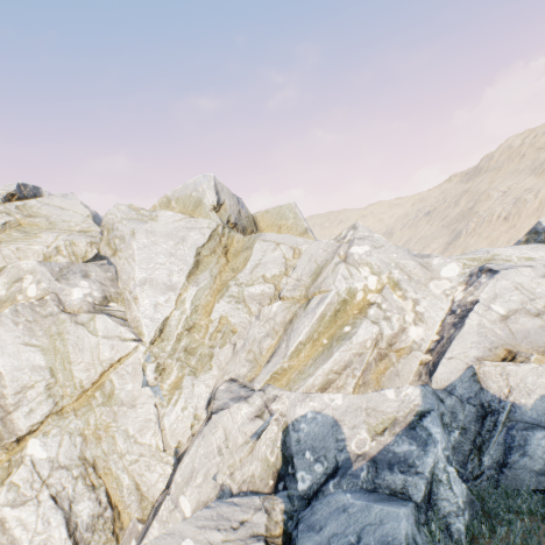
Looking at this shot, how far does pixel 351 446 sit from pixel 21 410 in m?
13.1

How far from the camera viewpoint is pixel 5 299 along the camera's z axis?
17.3m

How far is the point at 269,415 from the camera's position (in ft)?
36.6

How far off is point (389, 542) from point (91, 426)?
12237mm

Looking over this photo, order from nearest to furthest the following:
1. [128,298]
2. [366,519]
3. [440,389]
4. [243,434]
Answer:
[366,519]
[440,389]
[243,434]
[128,298]

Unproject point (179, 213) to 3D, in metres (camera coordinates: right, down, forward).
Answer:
(-4.87, -3.03, 19.89)

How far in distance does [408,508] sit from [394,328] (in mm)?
5794

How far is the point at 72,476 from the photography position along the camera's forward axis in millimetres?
13563

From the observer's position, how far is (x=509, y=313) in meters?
11.4

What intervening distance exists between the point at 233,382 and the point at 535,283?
10.8 m

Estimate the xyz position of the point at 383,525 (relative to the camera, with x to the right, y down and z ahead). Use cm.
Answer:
(212, 484, 682)

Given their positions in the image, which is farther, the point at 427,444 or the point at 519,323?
the point at 519,323

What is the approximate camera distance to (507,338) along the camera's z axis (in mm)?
11037

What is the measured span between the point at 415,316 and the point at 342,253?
410 centimetres

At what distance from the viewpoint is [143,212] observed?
2095cm

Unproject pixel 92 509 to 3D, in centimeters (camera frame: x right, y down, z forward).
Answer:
(-652, 861, 1311)

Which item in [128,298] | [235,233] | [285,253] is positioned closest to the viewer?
[128,298]

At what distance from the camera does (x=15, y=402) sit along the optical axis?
47.9ft

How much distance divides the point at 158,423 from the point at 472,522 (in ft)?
35.9

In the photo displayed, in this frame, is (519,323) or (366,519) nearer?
(366,519)

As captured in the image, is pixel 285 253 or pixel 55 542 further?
pixel 285 253

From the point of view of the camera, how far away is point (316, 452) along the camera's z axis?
9.39 metres

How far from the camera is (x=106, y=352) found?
1545 centimetres
